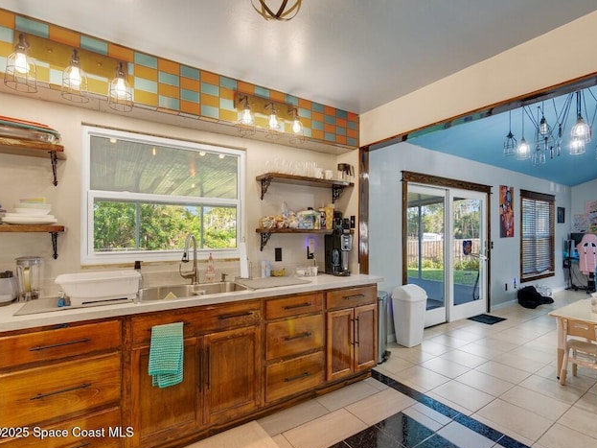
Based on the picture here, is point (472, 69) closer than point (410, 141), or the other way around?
point (472, 69)

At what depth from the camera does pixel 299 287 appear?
7.89 feet

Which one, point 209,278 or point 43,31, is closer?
point 43,31

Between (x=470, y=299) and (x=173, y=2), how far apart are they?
17.5ft

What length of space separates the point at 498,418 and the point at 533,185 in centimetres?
582

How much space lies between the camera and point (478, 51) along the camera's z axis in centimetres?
213

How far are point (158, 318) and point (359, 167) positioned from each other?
7.80 feet

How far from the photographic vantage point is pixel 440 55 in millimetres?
2180

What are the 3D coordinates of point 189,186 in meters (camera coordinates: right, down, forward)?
(-0.96, -0.33, 2.68)

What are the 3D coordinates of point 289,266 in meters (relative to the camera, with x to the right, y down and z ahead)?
(-0.09, 0.43, 3.13)

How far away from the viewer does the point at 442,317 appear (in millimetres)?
4473

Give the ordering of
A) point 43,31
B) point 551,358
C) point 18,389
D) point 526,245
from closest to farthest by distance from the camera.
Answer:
point 18,389 < point 43,31 < point 551,358 < point 526,245

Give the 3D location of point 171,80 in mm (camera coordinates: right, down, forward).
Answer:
(-936, -1055, 2222)

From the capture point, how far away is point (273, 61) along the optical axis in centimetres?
225

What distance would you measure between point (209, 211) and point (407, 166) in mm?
2659

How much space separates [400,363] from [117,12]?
12.1 feet

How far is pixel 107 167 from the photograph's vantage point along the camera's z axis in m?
2.33

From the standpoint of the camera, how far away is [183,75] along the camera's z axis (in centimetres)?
227

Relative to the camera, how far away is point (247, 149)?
2.91m

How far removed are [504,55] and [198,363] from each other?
2.93 m

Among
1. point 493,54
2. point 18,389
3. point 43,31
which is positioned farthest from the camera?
point 493,54

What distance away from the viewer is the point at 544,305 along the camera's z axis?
18.6 feet

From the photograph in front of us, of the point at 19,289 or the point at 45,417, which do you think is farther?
the point at 19,289
